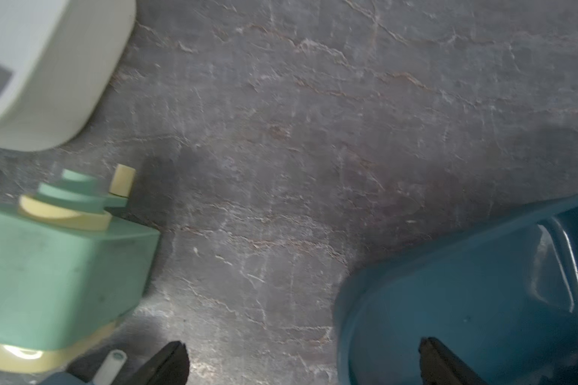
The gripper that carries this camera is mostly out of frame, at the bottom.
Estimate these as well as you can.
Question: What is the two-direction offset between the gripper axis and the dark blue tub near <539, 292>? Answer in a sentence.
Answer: It's 21.5 cm right and 7.0 cm down in the gripper's frame.

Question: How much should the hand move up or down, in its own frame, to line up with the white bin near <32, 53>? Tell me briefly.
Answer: Go 10.0 cm up.

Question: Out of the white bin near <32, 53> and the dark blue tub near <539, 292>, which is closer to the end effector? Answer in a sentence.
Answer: Checking the white bin near <32, 53> against the dark blue tub near <539, 292>, the one nearer my gripper is the white bin.

